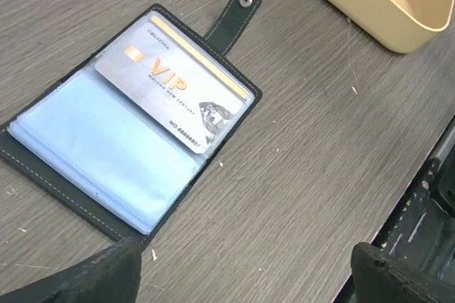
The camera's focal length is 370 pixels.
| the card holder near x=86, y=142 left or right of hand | left |
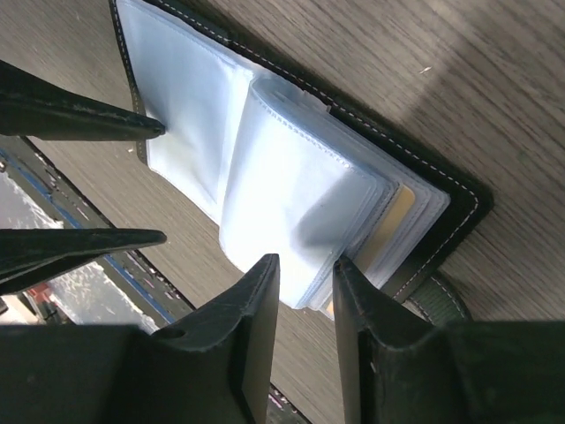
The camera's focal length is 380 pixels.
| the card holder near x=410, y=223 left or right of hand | right |
